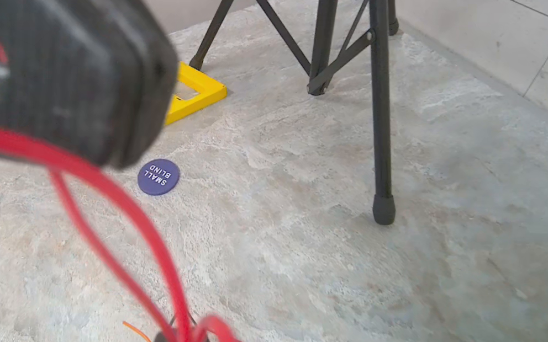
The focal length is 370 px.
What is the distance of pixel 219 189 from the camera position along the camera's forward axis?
41.6cm

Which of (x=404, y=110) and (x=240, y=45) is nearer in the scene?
(x=404, y=110)

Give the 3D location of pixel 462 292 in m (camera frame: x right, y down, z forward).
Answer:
(0.146, 0.090, 0.367)

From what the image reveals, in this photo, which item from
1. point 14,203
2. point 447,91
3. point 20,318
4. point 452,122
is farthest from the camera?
point 447,91

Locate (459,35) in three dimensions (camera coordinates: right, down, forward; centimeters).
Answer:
(24.2, -17.6, 57.5)

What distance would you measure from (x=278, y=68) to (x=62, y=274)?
383mm

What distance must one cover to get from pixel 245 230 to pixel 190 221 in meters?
0.06

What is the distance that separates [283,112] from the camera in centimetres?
49.6

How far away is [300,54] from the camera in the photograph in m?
0.48

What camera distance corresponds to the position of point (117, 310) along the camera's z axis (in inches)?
12.90

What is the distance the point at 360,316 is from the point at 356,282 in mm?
27

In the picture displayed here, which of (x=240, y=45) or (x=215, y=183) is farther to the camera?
(x=240, y=45)

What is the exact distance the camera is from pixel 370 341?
335mm

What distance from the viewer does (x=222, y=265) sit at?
14.32 inches

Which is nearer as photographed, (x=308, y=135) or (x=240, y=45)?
(x=308, y=135)

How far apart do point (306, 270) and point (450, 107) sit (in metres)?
0.27

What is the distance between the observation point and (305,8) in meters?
0.65

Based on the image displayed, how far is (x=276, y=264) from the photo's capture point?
36.8 cm

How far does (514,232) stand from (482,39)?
0.860 feet

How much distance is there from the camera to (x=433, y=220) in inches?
16.05

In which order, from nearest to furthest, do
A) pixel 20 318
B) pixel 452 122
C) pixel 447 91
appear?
pixel 20 318 → pixel 452 122 → pixel 447 91

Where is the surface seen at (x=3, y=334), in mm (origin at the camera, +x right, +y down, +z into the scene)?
(-247, 142, 304)

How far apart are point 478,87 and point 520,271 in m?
0.23
